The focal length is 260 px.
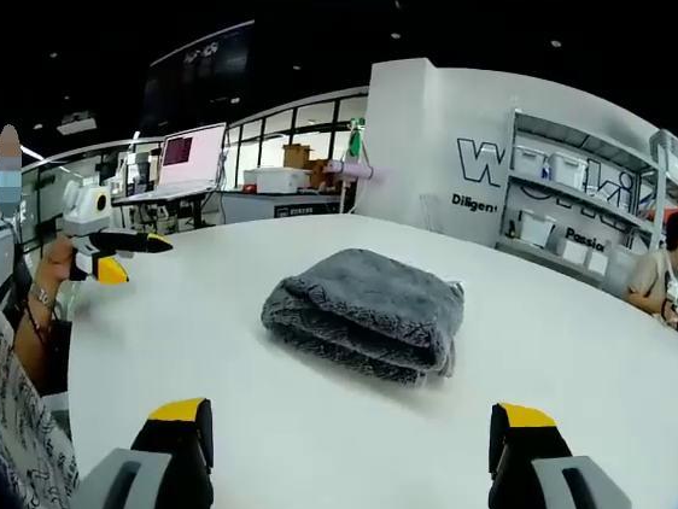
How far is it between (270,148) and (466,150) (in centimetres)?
404.1

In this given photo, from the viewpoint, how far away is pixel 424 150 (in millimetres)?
2511

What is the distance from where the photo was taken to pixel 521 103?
1.83m

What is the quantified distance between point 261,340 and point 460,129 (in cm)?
289.0

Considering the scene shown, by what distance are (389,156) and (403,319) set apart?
2.84 metres

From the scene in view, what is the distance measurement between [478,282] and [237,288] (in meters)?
0.48

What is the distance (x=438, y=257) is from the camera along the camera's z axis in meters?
0.66

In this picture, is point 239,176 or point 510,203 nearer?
point 510,203

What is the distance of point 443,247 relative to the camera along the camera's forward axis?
79.7 cm

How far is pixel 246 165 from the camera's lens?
5636 mm

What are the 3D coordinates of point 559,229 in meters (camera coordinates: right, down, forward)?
(2.185, -0.329, 1.847)

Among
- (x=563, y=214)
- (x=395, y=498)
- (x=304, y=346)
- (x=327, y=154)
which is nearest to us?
(x=395, y=498)

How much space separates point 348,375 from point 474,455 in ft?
0.43

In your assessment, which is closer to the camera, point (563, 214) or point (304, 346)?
point (304, 346)

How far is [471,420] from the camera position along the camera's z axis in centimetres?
15.8

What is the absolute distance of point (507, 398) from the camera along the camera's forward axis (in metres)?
0.18

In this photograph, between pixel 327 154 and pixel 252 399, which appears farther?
pixel 327 154

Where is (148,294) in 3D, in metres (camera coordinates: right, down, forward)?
(-0.293, 0.052, 0.309)

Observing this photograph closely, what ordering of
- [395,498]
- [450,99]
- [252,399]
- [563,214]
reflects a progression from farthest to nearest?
[450,99] > [563,214] > [252,399] > [395,498]

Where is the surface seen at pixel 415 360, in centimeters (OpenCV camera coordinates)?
(6.1, 8.3, 18.4)

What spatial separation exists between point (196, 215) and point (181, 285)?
0.74 meters

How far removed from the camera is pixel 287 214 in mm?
2499

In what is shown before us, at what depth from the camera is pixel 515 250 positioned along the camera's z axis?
81.87 inches
